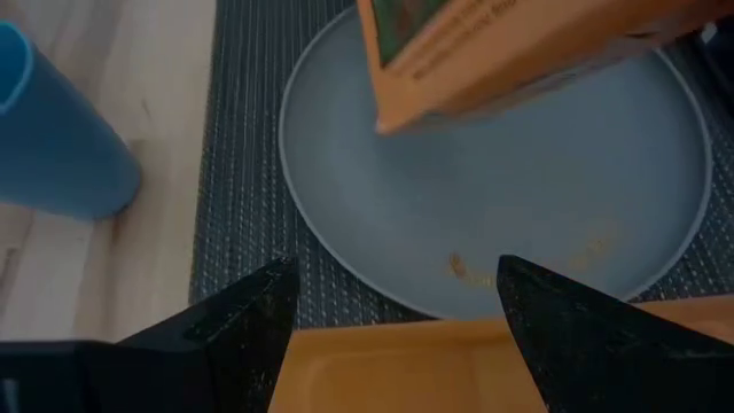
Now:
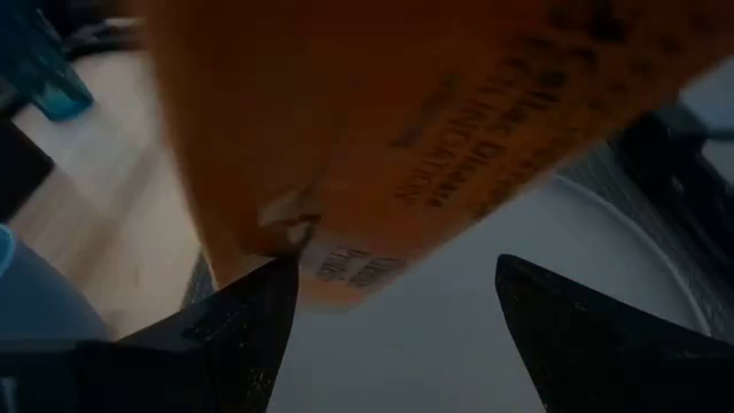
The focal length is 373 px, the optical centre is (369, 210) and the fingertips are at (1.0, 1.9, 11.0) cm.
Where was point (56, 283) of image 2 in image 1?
[82, 102]
